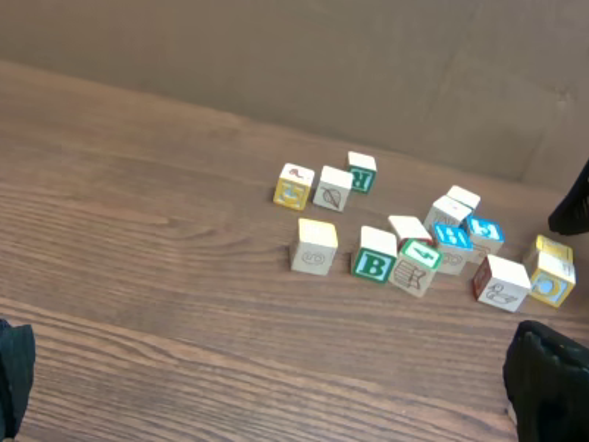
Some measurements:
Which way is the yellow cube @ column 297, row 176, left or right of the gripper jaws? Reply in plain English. Easy: right.
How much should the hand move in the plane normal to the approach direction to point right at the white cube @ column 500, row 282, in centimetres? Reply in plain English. It's 19.9 cm to the right and 16.9 cm down in the gripper's frame.
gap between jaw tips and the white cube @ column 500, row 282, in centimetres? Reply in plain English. Around 35.1 cm to the white cube @ column 500, row 282.
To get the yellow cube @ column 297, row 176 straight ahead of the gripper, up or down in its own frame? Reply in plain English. Move down.
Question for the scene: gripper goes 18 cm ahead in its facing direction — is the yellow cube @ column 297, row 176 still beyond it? Yes
